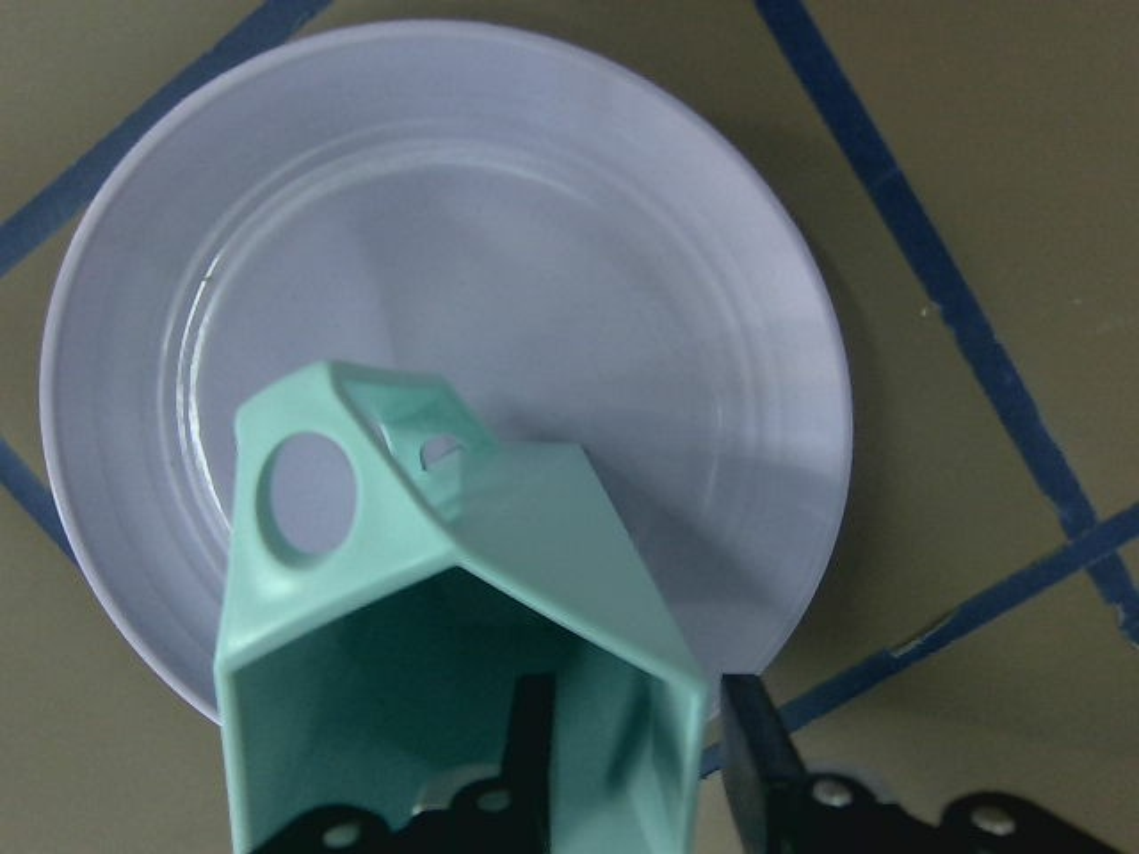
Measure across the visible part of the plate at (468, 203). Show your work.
Actual size ≈ 19.4 cm
Edges: (41, 392), (836, 324)
Size in the image = sqrt((836 - 41)^2 + (392 - 324)^2) = 798 px
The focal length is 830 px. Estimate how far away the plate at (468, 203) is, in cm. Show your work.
Depth = focal length * actual size / size in the image = 830 * 19.4 / 798 = 20.2 cm
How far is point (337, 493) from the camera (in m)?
0.231
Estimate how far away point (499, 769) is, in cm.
12.3
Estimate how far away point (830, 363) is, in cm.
19.8
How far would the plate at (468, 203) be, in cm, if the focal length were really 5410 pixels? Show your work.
Depth = focal length * actual size / size in the image = 5410 * 19.4 / 798 = 131.5 cm
